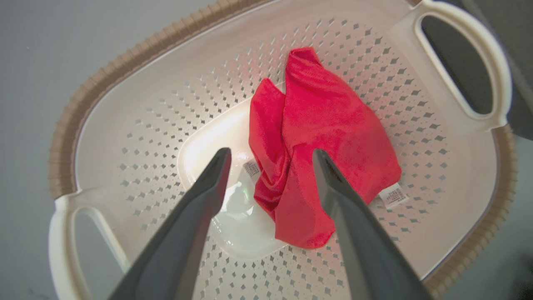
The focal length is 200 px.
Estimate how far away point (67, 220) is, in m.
0.101
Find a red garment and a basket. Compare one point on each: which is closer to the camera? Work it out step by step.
Red garment: pixel (332, 133), depth ≈ 22.1 cm
Basket: pixel (124, 137), depth ≈ 14.6 cm
Depths: 14.6 < 22.1
Closer to the camera: basket
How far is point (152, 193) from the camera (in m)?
0.177
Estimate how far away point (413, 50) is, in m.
0.182
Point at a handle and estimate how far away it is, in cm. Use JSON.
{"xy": [462, 63], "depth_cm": 15.8}
